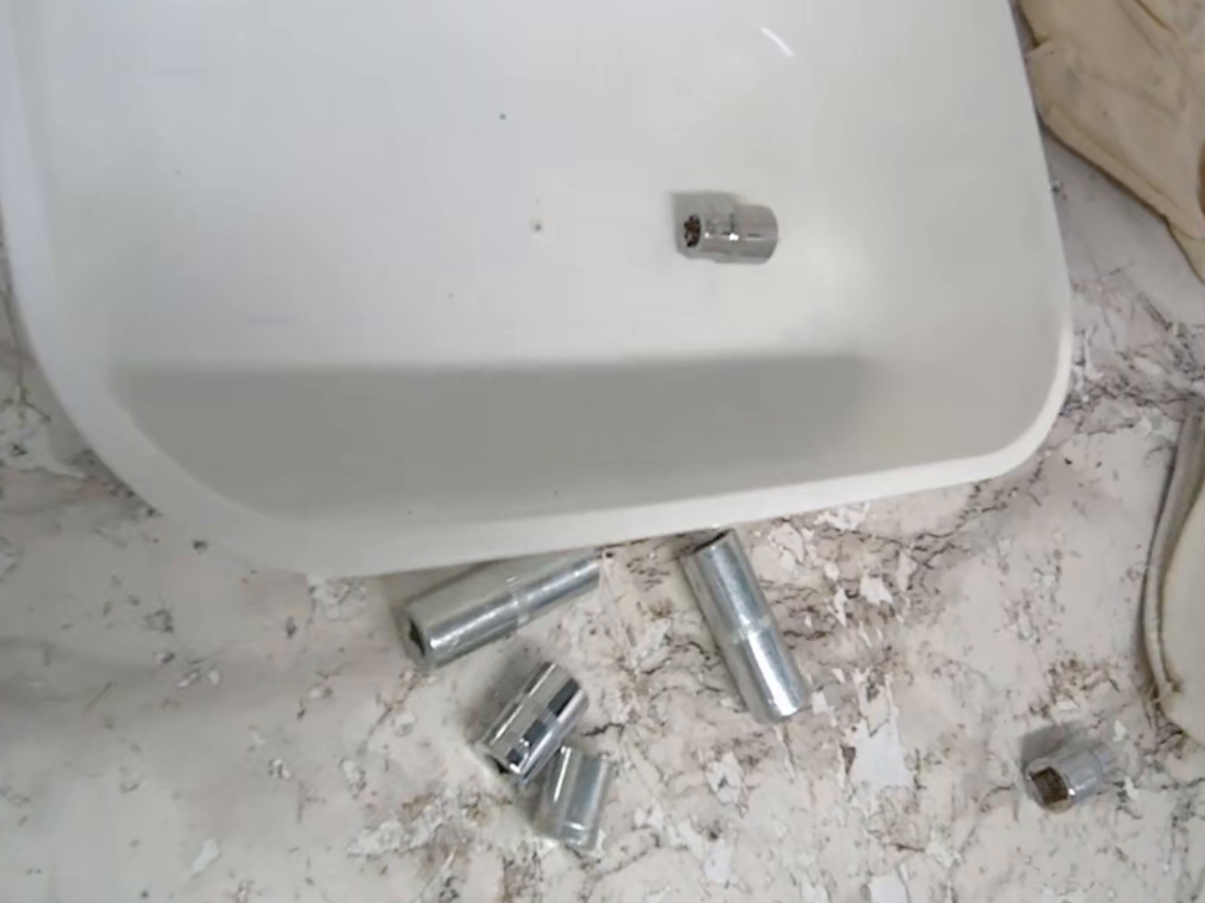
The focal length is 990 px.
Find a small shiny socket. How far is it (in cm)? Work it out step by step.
Location: (541, 712)
Endpoints: (497, 766), (573, 679)
Size in the image = √((573 − 497)² + (766 − 679)²) = 116 px
Real size ≈ 2.6 cm
Distance from the camera = focal length × real size / size in the image = 990 × 2.6 / 116 = 22.2 cm
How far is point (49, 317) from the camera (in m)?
0.142
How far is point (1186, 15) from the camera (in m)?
0.430
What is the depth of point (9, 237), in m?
0.141
